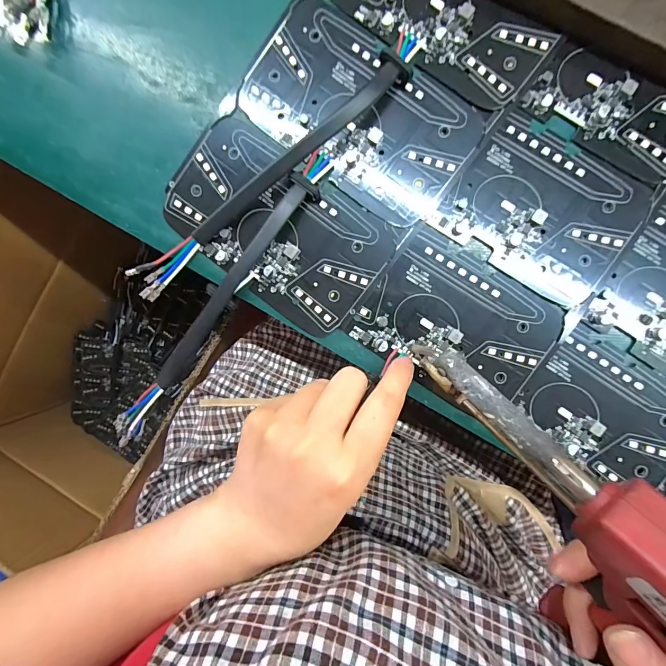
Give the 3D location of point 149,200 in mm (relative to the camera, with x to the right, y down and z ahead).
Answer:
(-113, -81, 223)

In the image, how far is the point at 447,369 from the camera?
179 mm

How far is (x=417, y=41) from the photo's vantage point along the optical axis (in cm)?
20.4

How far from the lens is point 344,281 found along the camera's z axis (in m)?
0.216

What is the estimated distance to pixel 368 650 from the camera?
14.2 cm

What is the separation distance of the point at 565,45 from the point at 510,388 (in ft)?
0.628

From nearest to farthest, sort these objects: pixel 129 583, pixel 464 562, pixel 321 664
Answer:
pixel 321 664 → pixel 129 583 → pixel 464 562

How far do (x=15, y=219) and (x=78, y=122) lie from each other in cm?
41.2

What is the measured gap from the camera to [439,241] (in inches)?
8.27

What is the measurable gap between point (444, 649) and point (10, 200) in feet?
2.186

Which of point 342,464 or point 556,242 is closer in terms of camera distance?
point 342,464

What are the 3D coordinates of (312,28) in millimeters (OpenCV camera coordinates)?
(-12, -174, 208)

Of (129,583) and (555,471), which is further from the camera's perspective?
(129,583)

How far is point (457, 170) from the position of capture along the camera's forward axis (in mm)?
205

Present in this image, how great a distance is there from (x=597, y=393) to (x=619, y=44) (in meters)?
0.186

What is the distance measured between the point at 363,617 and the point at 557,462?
104 mm

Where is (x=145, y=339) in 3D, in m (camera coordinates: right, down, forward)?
(-0.404, 0.014, 0.786)

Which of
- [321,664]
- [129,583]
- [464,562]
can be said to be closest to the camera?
[321,664]

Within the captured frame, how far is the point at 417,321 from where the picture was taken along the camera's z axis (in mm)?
214

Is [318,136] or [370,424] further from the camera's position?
[318,136]

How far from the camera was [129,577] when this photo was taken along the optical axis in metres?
0.194

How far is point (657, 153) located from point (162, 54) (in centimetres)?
28.8

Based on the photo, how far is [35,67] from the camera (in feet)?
0.743
